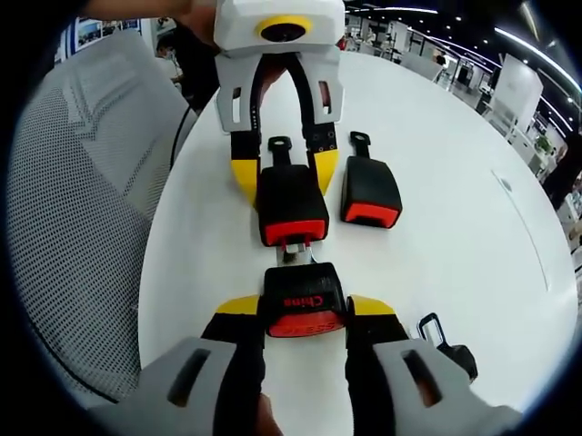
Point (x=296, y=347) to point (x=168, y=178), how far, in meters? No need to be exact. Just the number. 0.23
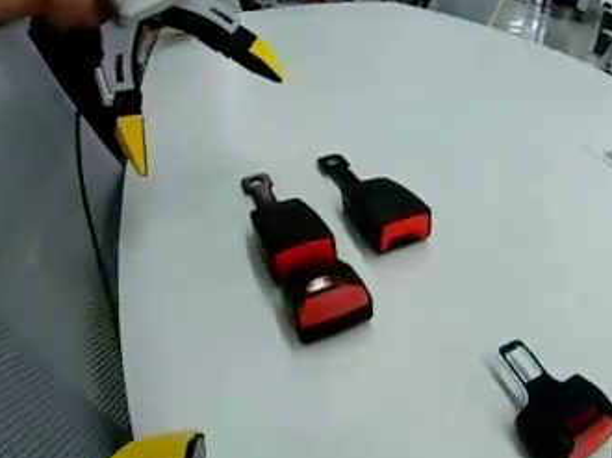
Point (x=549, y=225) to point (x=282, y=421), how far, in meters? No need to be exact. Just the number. 0.30
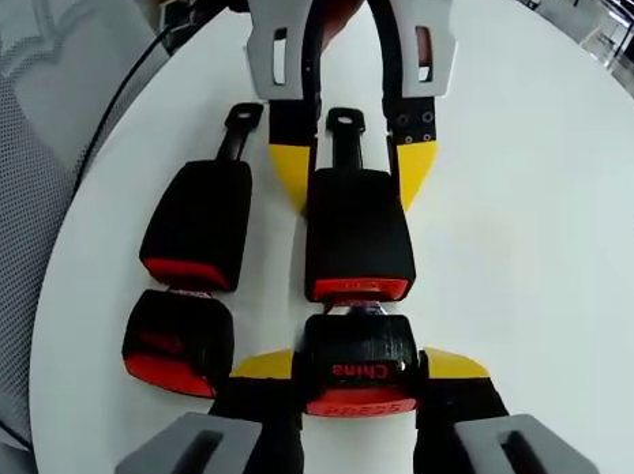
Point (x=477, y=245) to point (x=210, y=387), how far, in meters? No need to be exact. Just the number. 0.17
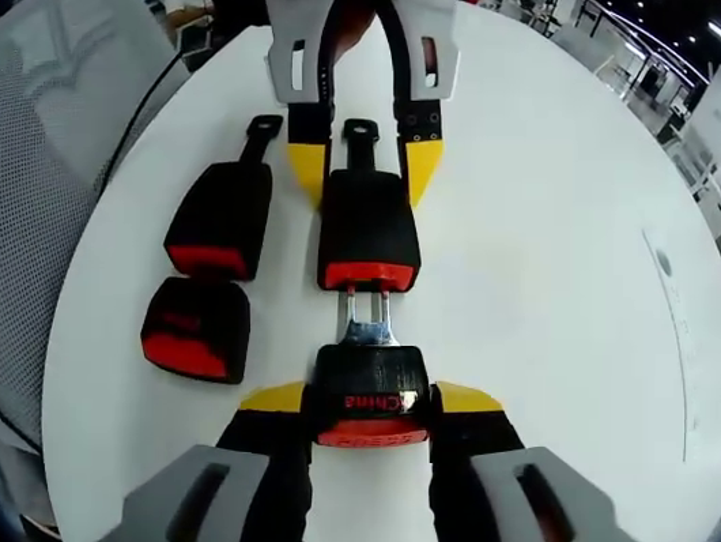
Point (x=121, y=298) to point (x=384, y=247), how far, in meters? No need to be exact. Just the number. 0.17
